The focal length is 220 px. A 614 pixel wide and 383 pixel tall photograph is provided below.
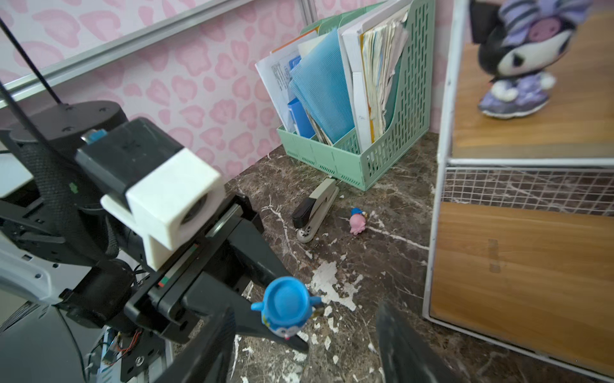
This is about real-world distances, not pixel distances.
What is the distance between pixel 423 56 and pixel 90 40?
712 millimetres

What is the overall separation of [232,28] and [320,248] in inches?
23.97

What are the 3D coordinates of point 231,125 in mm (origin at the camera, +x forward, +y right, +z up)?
(697, -238, 201)

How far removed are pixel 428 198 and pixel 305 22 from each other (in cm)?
63.9

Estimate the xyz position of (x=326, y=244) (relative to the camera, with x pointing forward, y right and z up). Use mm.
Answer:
(414, 42, -95)

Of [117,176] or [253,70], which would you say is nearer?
[117,176]

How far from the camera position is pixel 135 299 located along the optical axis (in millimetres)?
126

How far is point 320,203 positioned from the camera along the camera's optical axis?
17.90 inches

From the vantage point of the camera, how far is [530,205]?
1.108 ft

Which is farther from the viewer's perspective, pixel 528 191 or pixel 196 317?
pixel 528 191

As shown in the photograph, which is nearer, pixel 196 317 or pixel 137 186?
pixel 137 186

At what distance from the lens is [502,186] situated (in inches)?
14.96

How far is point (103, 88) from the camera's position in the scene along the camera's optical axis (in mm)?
506

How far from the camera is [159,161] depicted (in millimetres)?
88

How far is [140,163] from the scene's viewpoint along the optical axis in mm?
84

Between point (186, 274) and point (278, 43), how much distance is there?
0.736 m

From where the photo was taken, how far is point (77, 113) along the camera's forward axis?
14.4 centimetres
